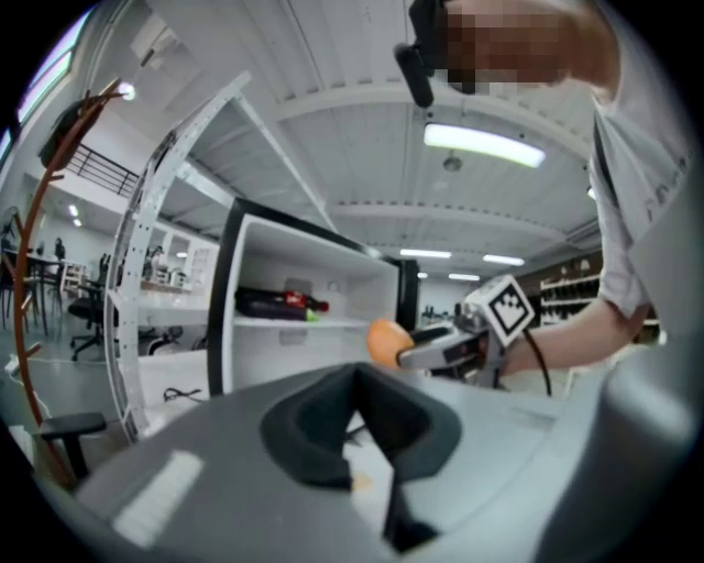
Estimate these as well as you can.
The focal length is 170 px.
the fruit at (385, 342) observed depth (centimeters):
21.5
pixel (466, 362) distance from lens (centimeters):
19.5
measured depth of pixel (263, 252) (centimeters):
36.0
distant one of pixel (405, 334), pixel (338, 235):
pixel (338, 235)
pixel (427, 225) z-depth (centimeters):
324.5
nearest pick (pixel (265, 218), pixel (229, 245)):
pixel (229, 245)
